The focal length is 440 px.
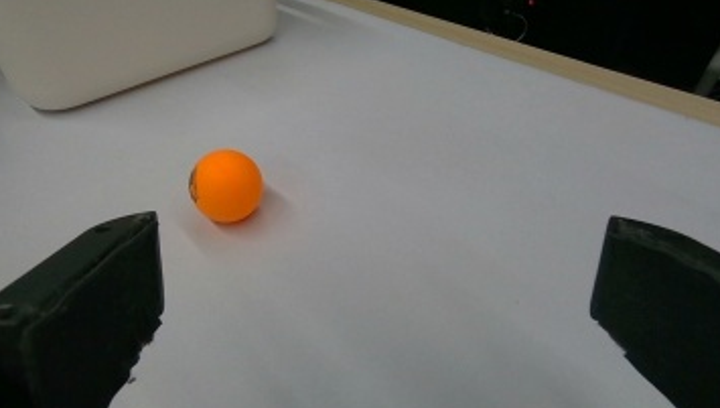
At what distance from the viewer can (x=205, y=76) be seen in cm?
38.5

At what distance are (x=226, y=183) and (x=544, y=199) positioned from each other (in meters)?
0.181

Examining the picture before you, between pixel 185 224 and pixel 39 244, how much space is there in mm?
81

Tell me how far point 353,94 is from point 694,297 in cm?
31.1

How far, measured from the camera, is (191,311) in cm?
20.3

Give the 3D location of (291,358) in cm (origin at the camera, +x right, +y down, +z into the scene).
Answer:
(-3.0, 6.5, 18.7)

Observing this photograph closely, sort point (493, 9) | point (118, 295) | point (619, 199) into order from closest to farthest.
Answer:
1. point (118, 295)
2. point (619, 199)
3. point (493, 9)

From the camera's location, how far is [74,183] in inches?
10.74

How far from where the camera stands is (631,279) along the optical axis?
82 mm

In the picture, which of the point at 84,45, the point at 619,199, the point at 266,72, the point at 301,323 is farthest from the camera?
the point at 266,72

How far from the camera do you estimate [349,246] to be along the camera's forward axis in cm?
23.5

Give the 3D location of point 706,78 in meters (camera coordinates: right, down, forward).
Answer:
(0.961, -0.351, 1.273)

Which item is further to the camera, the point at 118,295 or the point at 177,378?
the point at 177,378

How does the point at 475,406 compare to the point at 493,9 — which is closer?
the point at 475,406

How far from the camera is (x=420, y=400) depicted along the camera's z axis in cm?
17.5

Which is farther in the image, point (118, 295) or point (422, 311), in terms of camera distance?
point (422, 311)

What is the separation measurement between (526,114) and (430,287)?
0.598ft

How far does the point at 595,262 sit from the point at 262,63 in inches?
12.43

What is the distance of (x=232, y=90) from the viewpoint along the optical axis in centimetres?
36.6

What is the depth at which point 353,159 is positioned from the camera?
0.961 feet

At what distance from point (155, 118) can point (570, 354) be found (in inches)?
12.29

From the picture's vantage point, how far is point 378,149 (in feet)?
0.991

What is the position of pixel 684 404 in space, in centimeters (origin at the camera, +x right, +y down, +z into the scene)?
(5.2, 3.2, 7.5)
